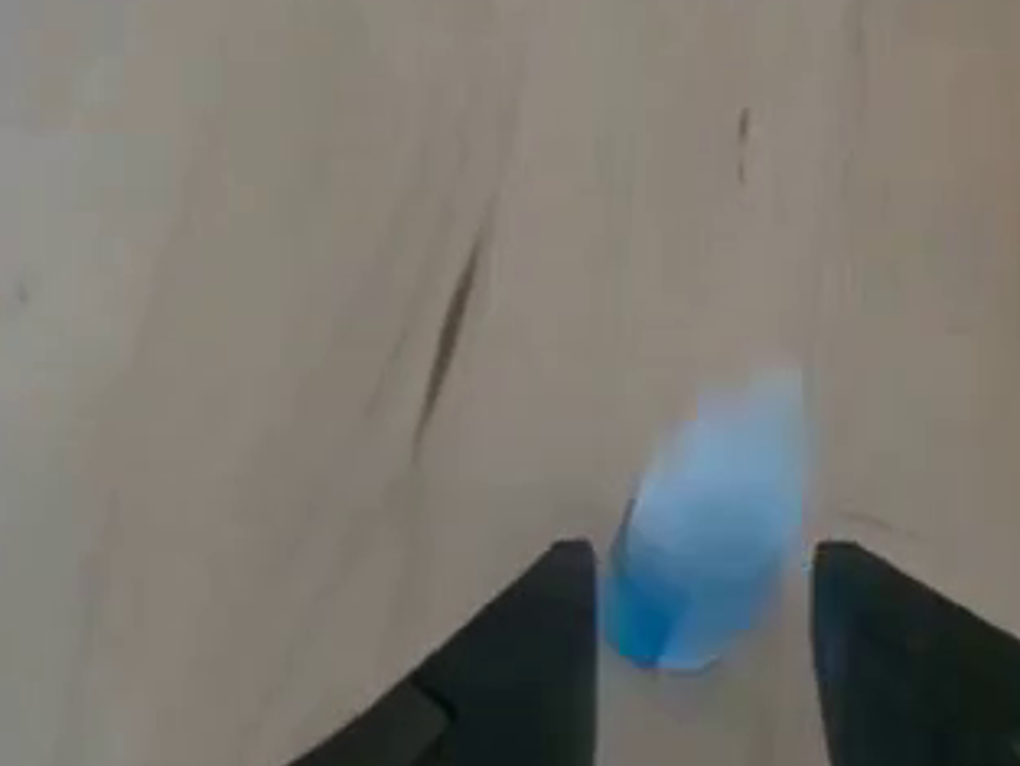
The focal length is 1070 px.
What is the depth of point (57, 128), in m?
0.147
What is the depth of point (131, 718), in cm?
12.9
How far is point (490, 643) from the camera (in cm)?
8.1
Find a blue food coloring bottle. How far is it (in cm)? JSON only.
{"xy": [702, 539], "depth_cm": 12.1}
